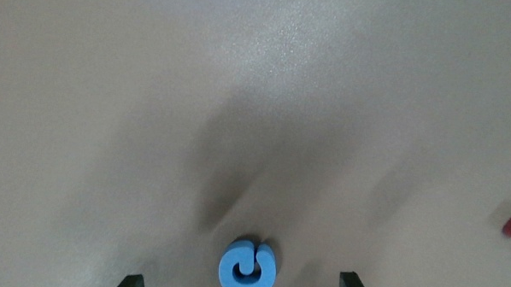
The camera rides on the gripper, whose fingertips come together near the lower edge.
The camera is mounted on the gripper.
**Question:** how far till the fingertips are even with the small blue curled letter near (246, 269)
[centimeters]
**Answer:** The forward distance from the fingertips along the gripper's axis to the small blue curled letter near (246, 269) is 1.7 cm.

